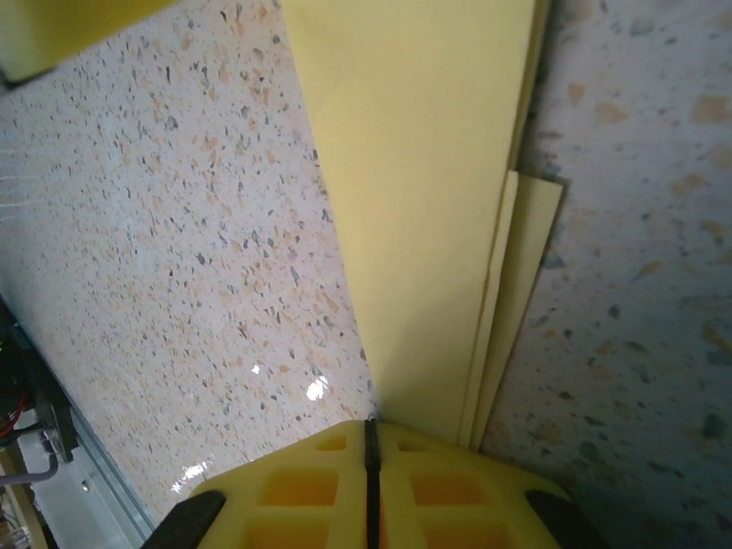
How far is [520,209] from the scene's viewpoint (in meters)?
0.059

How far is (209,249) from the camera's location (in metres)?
0.122

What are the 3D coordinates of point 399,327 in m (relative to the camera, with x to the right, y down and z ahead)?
(0.006, 0.008, 0.079)

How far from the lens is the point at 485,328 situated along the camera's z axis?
0.220 ft

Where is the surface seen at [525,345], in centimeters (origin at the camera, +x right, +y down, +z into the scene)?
(2.3, 1.0, 6.5)

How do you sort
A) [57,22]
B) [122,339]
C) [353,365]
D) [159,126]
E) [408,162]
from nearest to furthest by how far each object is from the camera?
[57,22] < [408,162] < [353,365] < [159,126] < [122,339]

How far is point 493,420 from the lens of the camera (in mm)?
73

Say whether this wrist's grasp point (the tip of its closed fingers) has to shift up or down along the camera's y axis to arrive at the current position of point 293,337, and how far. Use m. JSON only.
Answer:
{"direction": "up", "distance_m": 0.021}

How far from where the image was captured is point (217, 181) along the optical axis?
0.109 metres

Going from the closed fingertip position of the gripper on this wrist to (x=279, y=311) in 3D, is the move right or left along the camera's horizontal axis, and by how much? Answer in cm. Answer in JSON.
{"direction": "left", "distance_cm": 2.2}

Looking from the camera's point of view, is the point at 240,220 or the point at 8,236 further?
the point at 8,236

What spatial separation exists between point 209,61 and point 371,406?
0.273 feet

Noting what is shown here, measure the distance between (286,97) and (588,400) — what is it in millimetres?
73

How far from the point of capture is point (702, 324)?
0.163 feet

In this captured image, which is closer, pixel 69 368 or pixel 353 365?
pixel 353 365

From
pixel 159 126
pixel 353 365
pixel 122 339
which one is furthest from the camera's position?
pixel 122 339

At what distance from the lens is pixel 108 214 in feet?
0.551

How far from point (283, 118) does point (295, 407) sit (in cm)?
6.9

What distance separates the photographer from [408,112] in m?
0.065

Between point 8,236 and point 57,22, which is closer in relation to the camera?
point 57,22

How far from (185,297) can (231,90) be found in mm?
70

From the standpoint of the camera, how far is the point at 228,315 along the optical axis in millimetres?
125

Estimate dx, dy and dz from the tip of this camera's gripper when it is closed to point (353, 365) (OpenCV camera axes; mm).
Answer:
(-4, -17, 0)

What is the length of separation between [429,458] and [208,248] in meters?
0.082

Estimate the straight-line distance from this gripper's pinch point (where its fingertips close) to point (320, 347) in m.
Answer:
0.024

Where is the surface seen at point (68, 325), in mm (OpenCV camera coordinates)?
(-180, 28, 266)

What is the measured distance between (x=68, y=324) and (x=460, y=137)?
0.284 m
